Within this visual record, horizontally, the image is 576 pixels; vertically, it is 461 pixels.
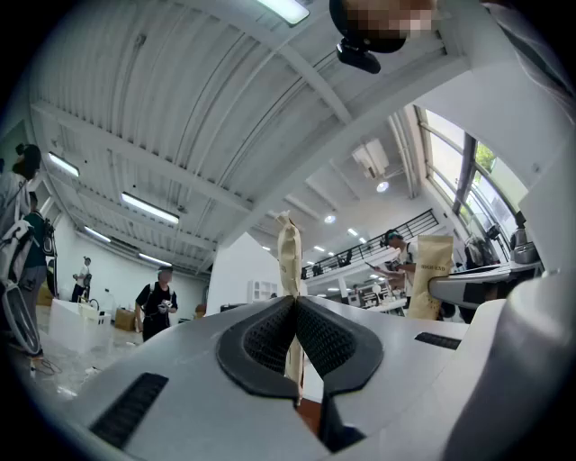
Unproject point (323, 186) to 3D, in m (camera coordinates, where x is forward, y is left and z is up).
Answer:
(6.048, -1.495, 1.988)

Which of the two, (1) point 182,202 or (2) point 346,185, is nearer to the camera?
(1) point 182,202

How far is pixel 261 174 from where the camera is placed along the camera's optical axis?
184.5 cm

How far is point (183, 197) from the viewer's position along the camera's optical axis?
1.996 metres

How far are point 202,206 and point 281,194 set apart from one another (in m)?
1.543

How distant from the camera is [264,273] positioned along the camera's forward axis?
4353mm

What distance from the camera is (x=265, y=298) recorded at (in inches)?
149.96

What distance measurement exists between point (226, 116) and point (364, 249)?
711.1cm

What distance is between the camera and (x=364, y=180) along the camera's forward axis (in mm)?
5582

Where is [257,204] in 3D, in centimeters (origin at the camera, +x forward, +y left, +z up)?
(205.7, 51.6, 38.7)

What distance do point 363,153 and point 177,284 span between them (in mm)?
8021

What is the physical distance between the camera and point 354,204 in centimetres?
687.9

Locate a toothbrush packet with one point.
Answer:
(288, 247)

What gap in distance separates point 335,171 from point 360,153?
4.753ft

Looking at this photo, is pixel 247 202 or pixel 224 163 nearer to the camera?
pixel 224 163

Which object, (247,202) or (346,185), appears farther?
(346,185)

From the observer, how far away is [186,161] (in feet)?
4.914

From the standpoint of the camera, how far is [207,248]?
313.3 centimetres
